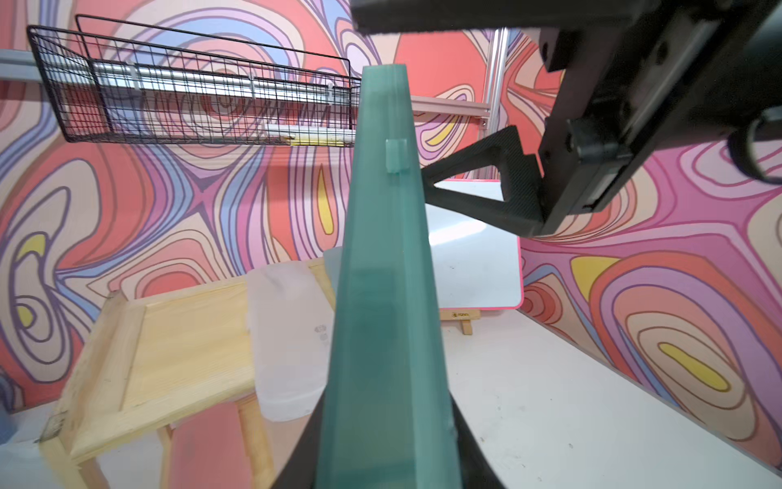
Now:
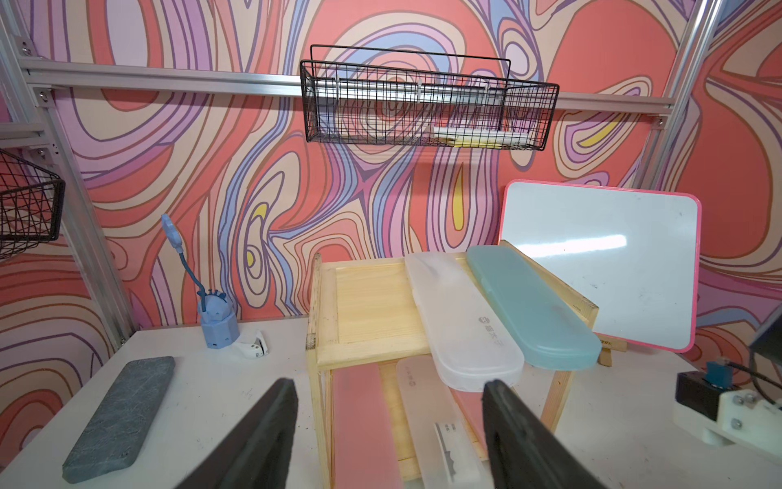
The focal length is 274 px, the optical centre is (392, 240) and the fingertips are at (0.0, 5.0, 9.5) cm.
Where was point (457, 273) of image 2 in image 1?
[305, 281]
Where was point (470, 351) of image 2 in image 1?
[300, 370]
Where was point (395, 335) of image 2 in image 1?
[216, 374]
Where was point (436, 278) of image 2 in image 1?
[278, 292]
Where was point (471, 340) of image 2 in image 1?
[301, 356]
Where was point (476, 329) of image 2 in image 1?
[311, 342]
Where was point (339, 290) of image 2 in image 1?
[143, 334]
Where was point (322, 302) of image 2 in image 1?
[106, 359]
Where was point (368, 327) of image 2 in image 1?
[177, 375]
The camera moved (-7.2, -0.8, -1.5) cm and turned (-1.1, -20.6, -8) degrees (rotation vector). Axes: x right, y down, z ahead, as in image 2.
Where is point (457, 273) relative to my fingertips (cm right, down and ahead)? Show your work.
Same point in image 1: (305, 281)
Lens distortion: small
With the camera's turn undone = (305, 281) rotated by (1.1, 20.6, 8) degrees = (402, 269)
Parallax in x = 402 - 457 = -55 px
Pixels from centre = 402 - 392 = 10 px
Depth = (focal length * move right - pixels from centre * move ahead) / parallax = (274 * (-7.2) - 10 * (-1.5)) / (-55) = (-1972.8 - (-15)) / (-55) = -1957.8 / (-55) = 35.6 cm
Right of the camera ≈ 8.4 cm
Down from the camera ≈ 4.0 cm
Offset = (right, down, depth) - fingertips = (8.4, 4.0, 35.6) - (0.0, 5.0, 9.5) = (8.4, -1.0, 26.1) cm
Between the fingers? no
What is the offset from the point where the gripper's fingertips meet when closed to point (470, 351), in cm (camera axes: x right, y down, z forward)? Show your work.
Same point in image 1: (300, 370)
Lens distortion: small
With the camera's turn undone = (300, 370) rotated by (1.1, 20.6, 8) degrees = (386, 349)
Parallax in x = 386 - 470 = -84 px
Pixels from centre = 386 - 392 = -6 px
Depth = (focal length * move right - pixels from centre * move ahead) / parallax = (274 * (-7.2) - (-6) * (-1.5)) / (-84) = (-1972.8 - 9) / (-84) = -1981.8 / (-84) = 23.6 cm
Right of the camera ≈ 6.7 cm
Down from the camera ≈ 8.9 cm
Offset = (right, down, depth) - fingertips = (6.7, 8.9, 23.6) - (0.0, 5.0, 9.5) = (6.7, 3.9, 14.1) cm
Between the fingers? no
